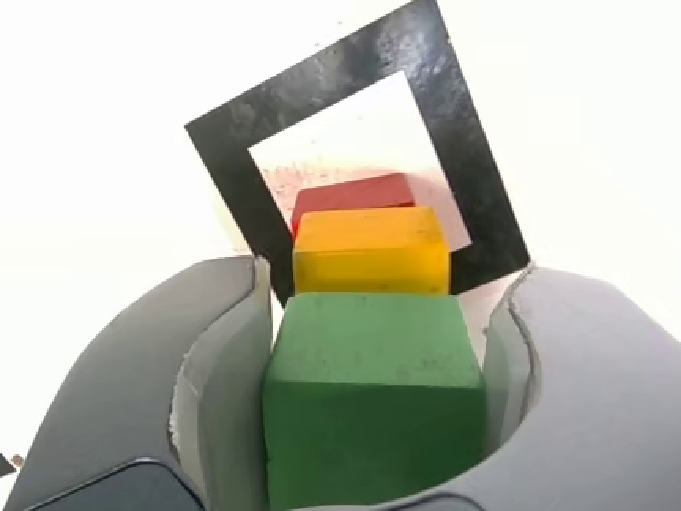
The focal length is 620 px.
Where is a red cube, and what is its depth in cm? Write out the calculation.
Position in the image: (350, 196)
Opposite edges: (292, 216), (408, 183)
Size in pixels = sqrt((408 - 292)^2 + (216 - 183)^2) = 121 px
Actual size ≈ 4.4 cm
Depth = focal length * actual size / size in pixels = 620 * 4.4 / 121 = 22.5 cm
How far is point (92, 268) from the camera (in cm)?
26.2
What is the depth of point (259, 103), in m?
0.224
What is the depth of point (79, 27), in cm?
22.0
